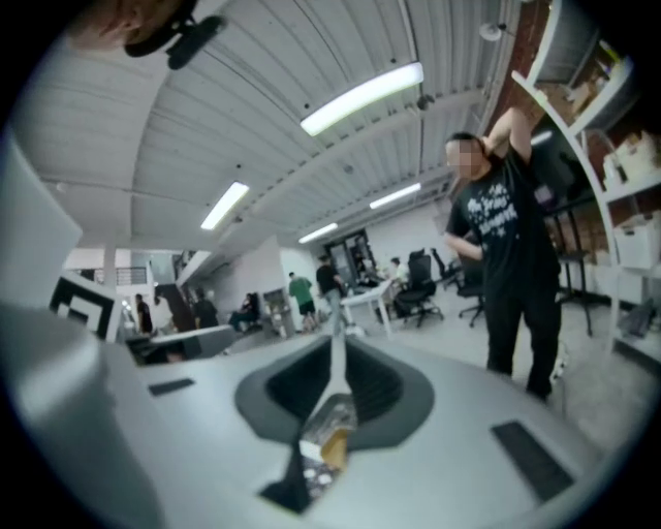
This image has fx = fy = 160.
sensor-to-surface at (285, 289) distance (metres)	3.93
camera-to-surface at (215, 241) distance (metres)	3.33
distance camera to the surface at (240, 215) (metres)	2.81
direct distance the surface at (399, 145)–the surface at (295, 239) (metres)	3.89
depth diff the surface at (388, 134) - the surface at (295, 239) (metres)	-3.07
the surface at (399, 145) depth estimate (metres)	2.15
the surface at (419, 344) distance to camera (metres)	1.66
